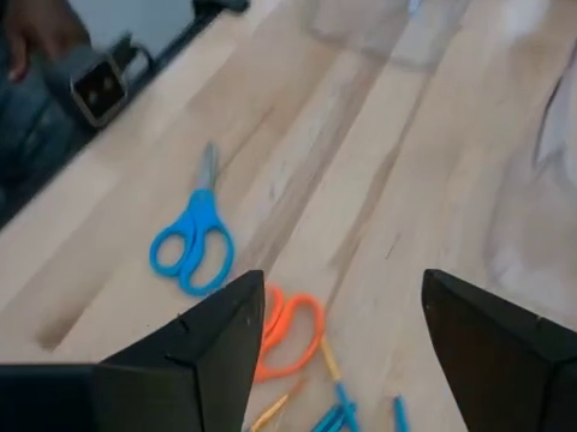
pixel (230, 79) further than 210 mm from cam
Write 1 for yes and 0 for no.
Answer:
1
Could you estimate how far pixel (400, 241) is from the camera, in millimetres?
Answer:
Close to 277 mm.
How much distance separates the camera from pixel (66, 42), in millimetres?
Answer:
That's 361 mm.
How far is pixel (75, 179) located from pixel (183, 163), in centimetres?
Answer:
About 8.3 cm, straight-line.
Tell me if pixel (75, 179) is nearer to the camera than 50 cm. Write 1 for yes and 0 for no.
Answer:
1
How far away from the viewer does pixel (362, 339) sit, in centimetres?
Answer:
24.2 cm.
